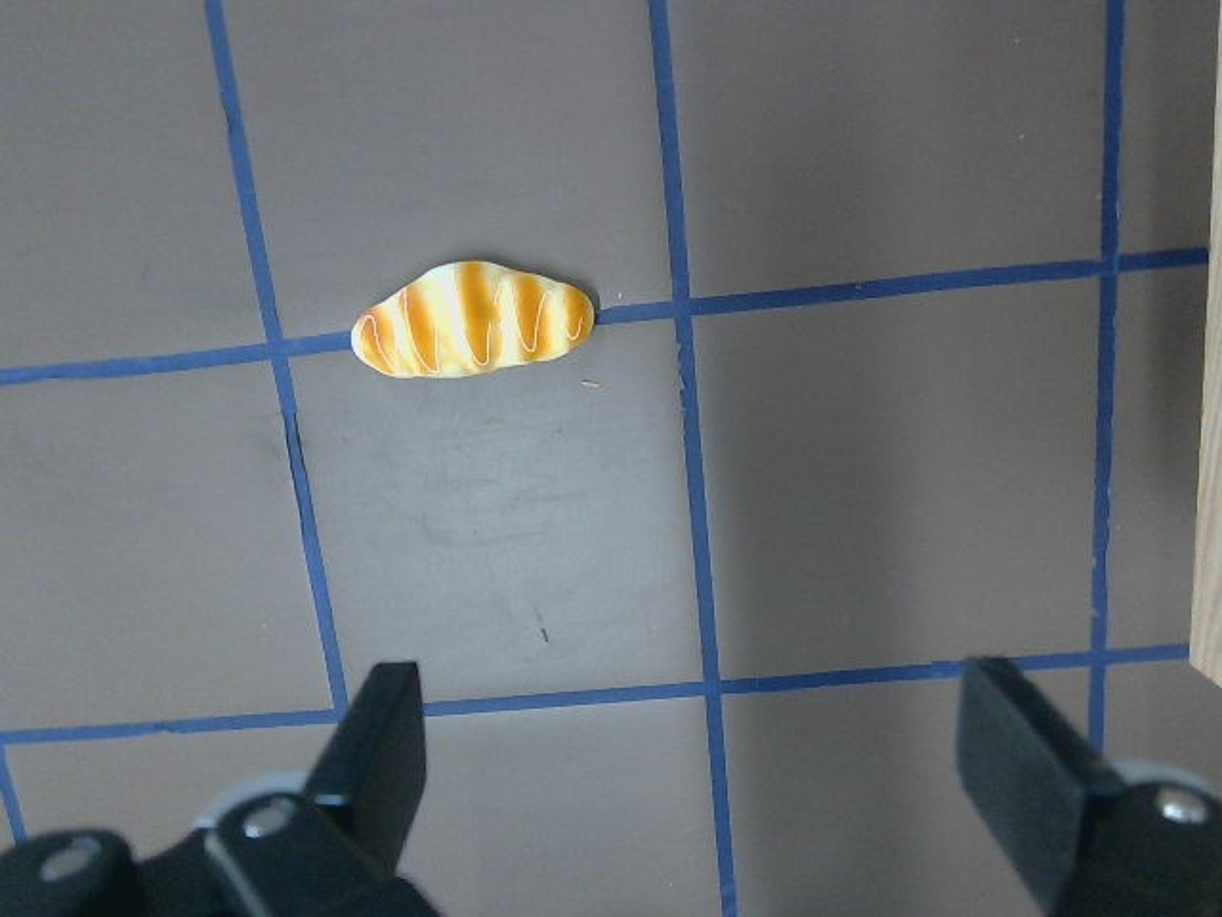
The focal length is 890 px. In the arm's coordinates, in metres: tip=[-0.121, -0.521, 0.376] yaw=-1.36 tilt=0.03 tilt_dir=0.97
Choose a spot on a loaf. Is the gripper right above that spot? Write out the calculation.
Loaf: at (474, 321)
Going straight down, the gripper lands at: (676, 406)
Offset right in the image ~ -0.112 m
Offset up in the image ~ 0.052 m
Image right, in the arm's axes = (cos(yaw), sin(yaw)) = (cos(-1.36), sin(-1.36)) = (0.209, -0.978)
Image up, in the arm's axes = (-sin(yaw), cos(yaw)) = (0.978, 0.209)
Move = offset right * image right + offset up * image up = -0.112 * (0.209, -0.978) + 0.052 * (0.978, 0.209) = (0.027, 0.120) m
New position = tip + move = (-0.121, -0.521) + (0.027, 0.120) = (-0.094, -0.401) m
Distance to move = sqrt(0.027**2 + 0.120**2) = 0.123 m
Lined up (within 0.02 m)? 0.123 >= 0.02, so no
